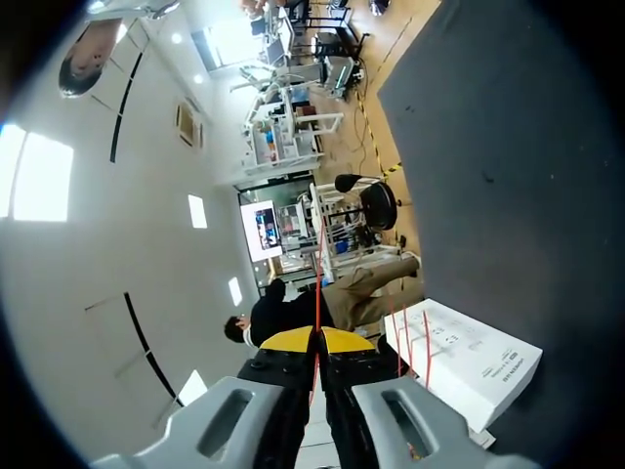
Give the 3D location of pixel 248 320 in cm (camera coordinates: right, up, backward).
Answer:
(-50.4, -59.6, -136.0)

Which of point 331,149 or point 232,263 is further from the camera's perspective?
point 232,263

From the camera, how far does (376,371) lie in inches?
2.36

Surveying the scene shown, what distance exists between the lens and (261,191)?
18.517 feet

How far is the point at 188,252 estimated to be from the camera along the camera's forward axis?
271.6cm

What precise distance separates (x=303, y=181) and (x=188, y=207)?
3.51 metres

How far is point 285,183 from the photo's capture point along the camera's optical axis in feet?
18.74

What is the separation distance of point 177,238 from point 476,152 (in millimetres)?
3125

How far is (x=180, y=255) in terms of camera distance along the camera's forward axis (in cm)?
242.8

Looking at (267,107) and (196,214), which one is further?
(267,107)

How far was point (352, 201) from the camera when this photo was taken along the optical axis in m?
3.20

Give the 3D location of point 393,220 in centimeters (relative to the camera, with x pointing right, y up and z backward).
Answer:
(46.2, 11.5, -120.2)

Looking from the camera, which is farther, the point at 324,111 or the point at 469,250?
the point at 324,111

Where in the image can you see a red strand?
(318, 278)

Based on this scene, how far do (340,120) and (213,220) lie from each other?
3.12 m

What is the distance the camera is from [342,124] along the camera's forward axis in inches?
103.03

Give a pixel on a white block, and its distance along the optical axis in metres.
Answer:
(470, 363), 0.159 metres

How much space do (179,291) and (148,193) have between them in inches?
51.64

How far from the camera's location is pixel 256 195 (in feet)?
18.47
